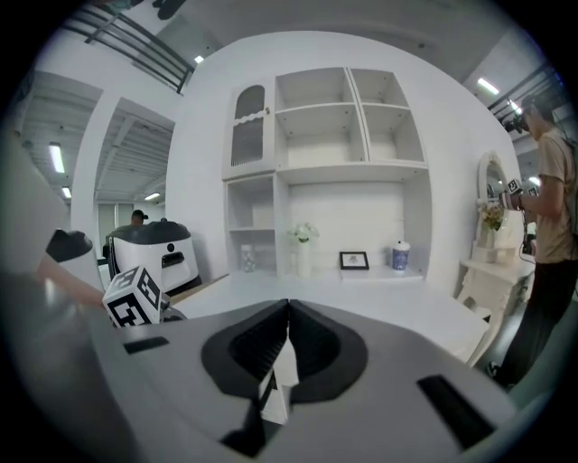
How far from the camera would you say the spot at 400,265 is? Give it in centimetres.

54.9cm

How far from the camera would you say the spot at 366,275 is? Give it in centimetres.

58.6cm

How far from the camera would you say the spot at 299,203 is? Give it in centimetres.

80.4cm

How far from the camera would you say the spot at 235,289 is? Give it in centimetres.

51.9cm

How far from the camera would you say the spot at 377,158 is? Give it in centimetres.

67.1cm

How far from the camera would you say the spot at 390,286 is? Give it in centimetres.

47.7cm

